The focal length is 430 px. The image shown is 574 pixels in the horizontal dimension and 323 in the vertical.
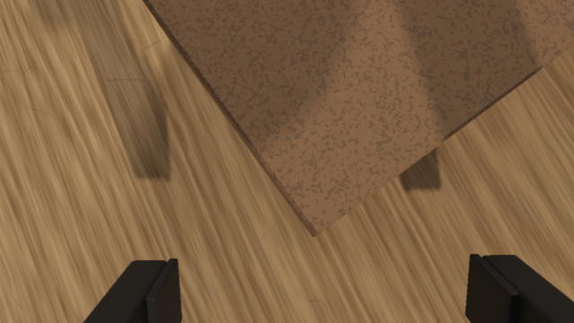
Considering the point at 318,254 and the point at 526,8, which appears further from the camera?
the point at 318,254

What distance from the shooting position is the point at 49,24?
0.563ft

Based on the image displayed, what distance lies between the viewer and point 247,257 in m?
0.15

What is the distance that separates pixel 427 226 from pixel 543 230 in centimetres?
4.0

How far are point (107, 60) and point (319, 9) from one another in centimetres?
9.8

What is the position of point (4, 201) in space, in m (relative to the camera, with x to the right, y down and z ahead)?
(-0.105, 0.015, 0.159)

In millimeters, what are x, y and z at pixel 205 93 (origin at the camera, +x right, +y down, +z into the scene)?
(-31, -26, 163)

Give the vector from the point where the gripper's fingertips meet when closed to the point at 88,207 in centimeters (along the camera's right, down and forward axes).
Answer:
(-8.3, -1.8, 3.9)

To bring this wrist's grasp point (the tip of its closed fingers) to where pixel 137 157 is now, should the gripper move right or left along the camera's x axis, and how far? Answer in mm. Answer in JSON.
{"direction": "left", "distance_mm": 66}

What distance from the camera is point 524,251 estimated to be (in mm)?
148

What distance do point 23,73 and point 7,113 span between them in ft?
0.06

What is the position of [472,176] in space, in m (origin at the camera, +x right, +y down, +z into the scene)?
(0.066, 0.005, 0.153)

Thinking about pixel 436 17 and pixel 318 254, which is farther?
pixel 318 254

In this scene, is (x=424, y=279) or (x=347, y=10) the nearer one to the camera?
(x=347, y=10)

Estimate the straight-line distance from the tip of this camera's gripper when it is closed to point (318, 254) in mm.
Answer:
33

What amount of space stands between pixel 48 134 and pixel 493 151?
165 mm

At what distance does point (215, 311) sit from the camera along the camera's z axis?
14.9 centimetres

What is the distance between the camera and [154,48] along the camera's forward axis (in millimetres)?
168

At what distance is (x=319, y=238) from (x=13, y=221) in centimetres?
11.2

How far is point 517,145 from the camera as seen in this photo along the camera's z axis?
0.508 feet

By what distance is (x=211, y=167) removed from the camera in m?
0.16

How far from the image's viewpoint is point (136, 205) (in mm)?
157

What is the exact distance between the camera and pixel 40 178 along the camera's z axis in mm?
160

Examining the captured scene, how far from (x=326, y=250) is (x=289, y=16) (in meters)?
0.08
